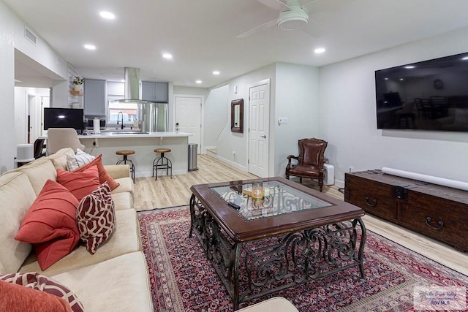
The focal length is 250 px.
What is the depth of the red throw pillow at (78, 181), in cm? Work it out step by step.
Edges: (56, 180), (99, 180)
Real span: about 35.1 cm
Span in the image = 99 - 56 = 43 px
Distance = focal length * real span / span in the image = 250 * 35.1 / 43 = 204.1 cm
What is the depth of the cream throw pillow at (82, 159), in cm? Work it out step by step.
Edges: (67, 170), (94, 156)
Real span: about 29.9 cm
Span in the image = sqrt((94 - 67)^2 + (170 - 156)^2) = 30 px
Distance = focal length * real span / span in the image = 250 * 29.9 / 30 = 249.2 cm
